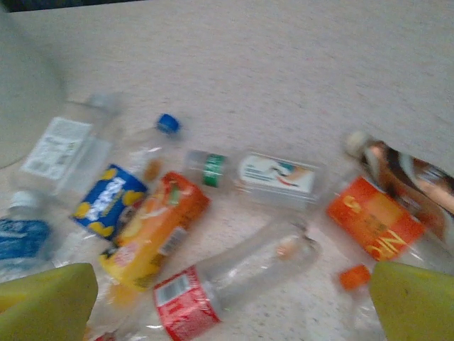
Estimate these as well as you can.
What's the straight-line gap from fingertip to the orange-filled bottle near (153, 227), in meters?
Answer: 0.211 meters.
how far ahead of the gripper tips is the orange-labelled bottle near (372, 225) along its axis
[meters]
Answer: 0.148 meters.
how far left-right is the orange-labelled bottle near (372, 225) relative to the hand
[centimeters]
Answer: Right by 13.7 centimeters.
